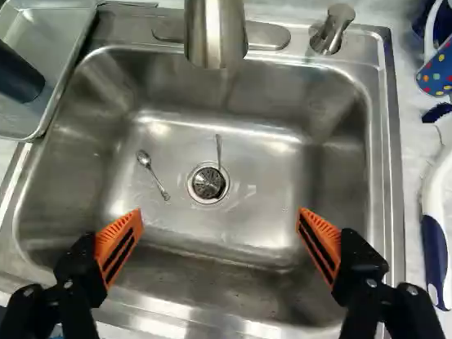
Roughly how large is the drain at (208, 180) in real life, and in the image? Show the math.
Physical size ≈ 10.6 cm
Edges: (198, 202), (216, 166)
Size in the image = √((216 − 198)² + (202 − 166)²) = 40 px
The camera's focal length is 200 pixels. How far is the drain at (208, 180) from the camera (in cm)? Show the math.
Distance from the camera = focal length × physical size ÷ size in the image = 200 × 10.6 ÷ 40 = 53.0 cm
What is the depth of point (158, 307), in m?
0.26
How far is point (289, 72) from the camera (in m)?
0.36
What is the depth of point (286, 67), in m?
0.36
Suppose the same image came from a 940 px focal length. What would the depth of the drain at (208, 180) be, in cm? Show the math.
Distance from the camera = focal length × physical size ÷ size in the image = 940 × 10.6 ÷ 40 = 249.1 cm
